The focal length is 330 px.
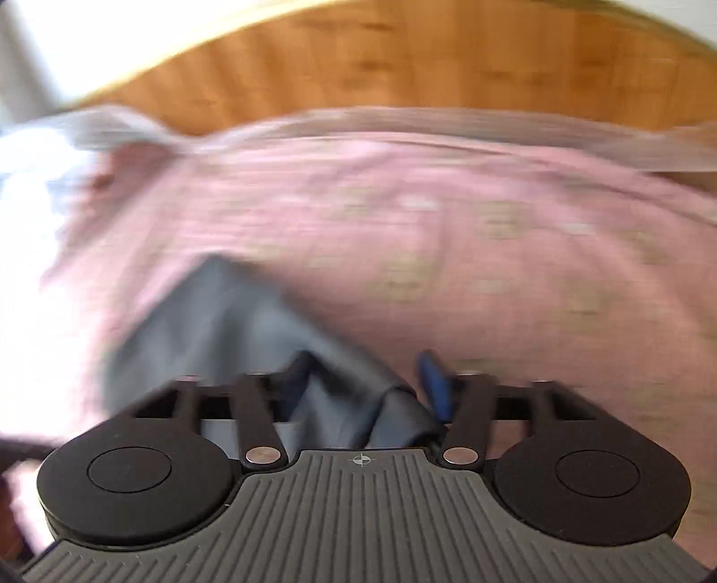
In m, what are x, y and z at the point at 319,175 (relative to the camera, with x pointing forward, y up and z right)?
(0.437, 0.163, -0.063)

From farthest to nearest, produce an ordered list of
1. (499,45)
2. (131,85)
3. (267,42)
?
(131,85)
(267,42)
(499,45)

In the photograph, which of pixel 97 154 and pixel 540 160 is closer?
pixel 540 160

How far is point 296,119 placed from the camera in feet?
1.429

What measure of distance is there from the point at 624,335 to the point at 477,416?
274 millimetres

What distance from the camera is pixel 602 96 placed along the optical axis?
0.252 meters

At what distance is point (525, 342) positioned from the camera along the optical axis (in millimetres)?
266

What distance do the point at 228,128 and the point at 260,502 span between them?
0.579 meters

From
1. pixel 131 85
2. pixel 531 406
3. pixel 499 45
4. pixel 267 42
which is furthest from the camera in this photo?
pixel 131 85

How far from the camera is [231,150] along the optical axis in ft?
1.641

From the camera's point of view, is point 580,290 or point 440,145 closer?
point 580,290

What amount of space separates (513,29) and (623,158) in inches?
7.68

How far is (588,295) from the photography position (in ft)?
0.898

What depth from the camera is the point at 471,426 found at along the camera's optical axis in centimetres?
6.9

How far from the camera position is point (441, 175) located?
0.387 m

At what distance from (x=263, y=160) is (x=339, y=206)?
0.186 metres

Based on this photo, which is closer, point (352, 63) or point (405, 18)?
point (405, 18)

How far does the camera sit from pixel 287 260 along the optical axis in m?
0.373

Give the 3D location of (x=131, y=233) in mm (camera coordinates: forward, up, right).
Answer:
(492, 108, -422)

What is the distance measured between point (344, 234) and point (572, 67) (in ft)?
1.079

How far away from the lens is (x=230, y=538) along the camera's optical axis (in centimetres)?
3.7

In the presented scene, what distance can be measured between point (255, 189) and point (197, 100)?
0.684ft

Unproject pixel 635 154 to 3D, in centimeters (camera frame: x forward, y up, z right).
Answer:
(27.5, 16.7, 32.3)
